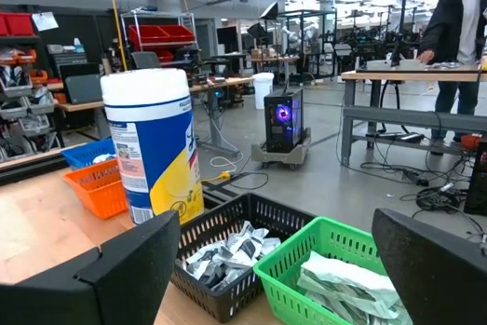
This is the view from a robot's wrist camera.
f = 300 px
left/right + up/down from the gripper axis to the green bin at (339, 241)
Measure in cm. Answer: Right: 8.7cm, then down: 12.7cm
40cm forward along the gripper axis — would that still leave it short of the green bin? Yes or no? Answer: No
